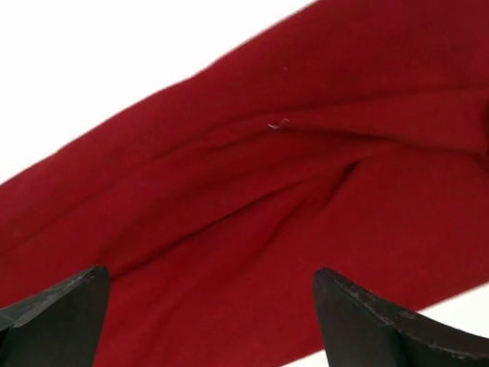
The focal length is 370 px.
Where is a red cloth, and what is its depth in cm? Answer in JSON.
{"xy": [338, 144], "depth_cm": 20.5}
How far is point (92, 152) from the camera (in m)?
0.221
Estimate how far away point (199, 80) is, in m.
0.203
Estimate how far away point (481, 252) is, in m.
0.226
